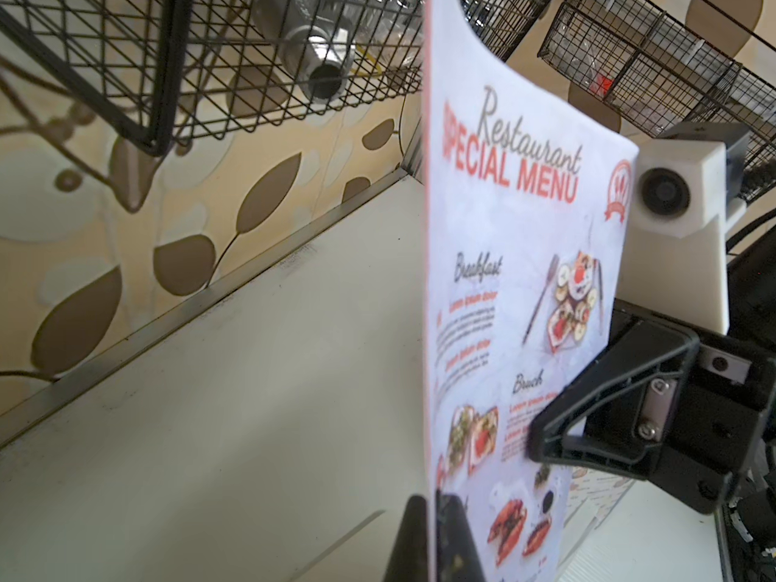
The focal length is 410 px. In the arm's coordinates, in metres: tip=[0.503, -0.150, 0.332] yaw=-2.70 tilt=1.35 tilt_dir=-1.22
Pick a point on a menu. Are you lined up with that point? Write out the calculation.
Menu: at (528, 173)
Where the gripper would land, going straight down: (435, 515)
Offset right in the image ≈ -0.001 m
Offset up in the image ≈ 0.052 m
Image right, in the arm's axes = (cos(yaw), sin(yaw)) = (cos(-2.70), sin(-2.70)) = (-0.904, -0.427)
Image up, in the arm's axes = (-sin(yaw), cos(yaw)) = (0.427, -0.904)
Move = offset right * image right + offset up * image up = -0.001 * (-0.904, -0.427) + 0.052 * (0.427, -0.904) = (0.023, -0.047) m
New position = tip + move = (0.503, -0.150) + (0.023, -0.047) = (0.526, -0.197) m
Length of the move = sqrt(0.023^2 + (-0.047)^2) = 0.052 m
Lined up (within 0.02 m)? 0.052 >= 0.02, so no
